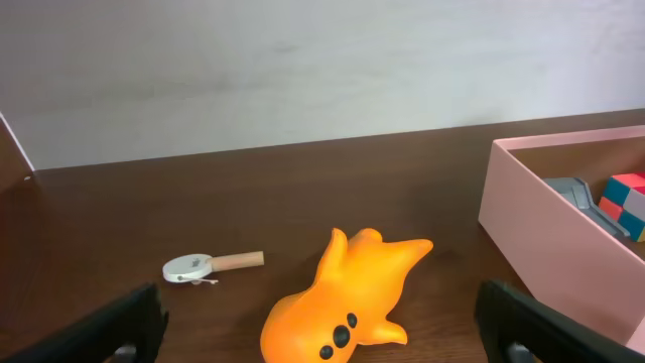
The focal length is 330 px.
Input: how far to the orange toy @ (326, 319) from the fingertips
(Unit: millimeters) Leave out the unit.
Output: 130
